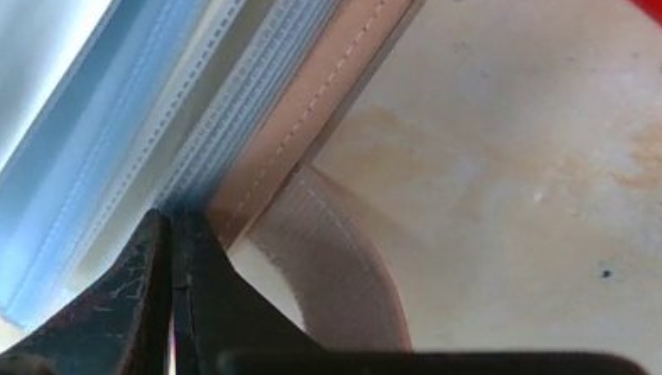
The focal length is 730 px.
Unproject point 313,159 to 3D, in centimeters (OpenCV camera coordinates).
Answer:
(-0.4, -0.5, 14.1)

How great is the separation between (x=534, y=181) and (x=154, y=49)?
69mm

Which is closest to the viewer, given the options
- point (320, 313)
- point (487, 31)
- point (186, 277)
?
point (186, 277)

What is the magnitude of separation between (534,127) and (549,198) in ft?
0.041

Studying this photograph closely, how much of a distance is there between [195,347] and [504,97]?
7.2 centimetres

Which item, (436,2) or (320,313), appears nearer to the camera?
(436,2)

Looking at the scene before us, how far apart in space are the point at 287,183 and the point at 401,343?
1.44 inches

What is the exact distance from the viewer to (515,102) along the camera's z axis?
12.8cm

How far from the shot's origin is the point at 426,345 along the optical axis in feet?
0.485

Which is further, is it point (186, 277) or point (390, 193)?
point (390, 193)

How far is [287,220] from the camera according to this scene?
14.3 centimetres

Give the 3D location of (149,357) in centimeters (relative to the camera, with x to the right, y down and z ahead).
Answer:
(-1.9, 1.8, 7.7)

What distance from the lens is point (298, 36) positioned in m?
0.126

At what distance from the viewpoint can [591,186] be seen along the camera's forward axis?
0.130m

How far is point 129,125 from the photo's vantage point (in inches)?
5.23

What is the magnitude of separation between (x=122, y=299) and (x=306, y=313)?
58 mm

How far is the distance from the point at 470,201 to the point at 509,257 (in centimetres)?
1.2

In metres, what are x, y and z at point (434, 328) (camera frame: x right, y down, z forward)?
(0.019, 0.026, 0.146)

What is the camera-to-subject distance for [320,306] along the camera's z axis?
0.146 m

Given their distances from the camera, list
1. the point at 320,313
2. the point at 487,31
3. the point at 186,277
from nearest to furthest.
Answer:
the point at 186,277
the point at 487,31
the point at 320,313

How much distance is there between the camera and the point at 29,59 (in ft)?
0.418

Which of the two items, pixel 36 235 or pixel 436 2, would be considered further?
pixel 36 235

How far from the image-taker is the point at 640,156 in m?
0.126
